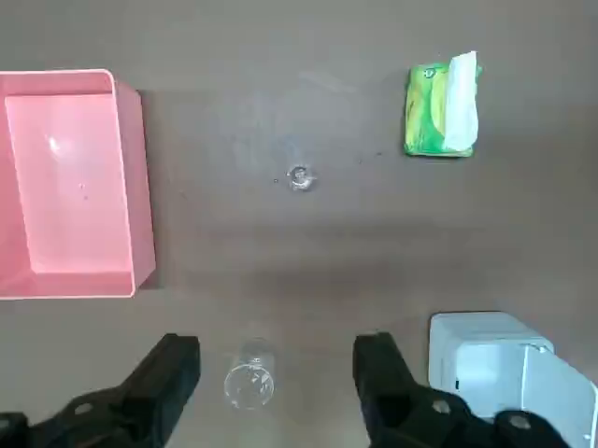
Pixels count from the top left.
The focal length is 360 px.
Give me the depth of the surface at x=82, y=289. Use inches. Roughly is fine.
22 in.
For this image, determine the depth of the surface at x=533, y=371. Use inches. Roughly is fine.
21 in.
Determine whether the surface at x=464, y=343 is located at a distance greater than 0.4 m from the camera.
Yep.
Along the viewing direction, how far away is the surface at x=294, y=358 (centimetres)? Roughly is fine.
66 cm.
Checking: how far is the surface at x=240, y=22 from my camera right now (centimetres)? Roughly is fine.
56 cm.
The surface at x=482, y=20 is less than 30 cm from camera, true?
Nope.
